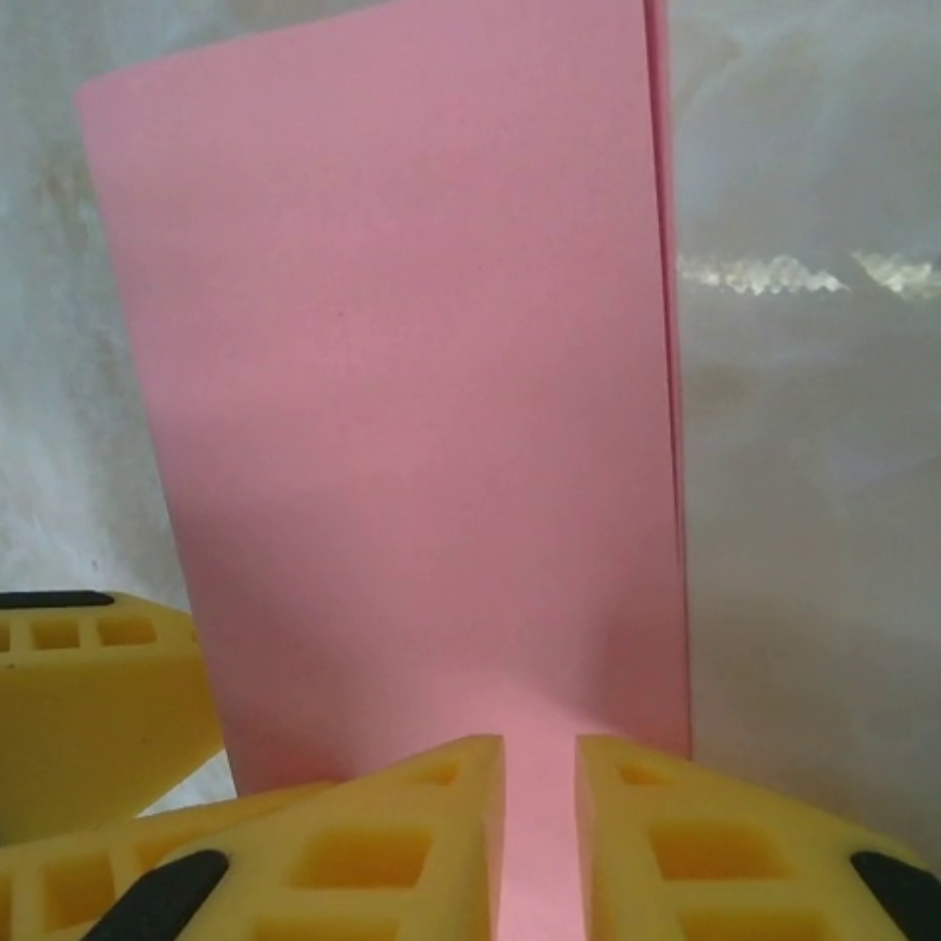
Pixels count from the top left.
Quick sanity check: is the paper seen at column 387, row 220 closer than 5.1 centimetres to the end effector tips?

No.

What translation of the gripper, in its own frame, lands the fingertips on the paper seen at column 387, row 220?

2.0 centimetres to the left, 5.9 centimetres up and 3.6 centimetres forward.

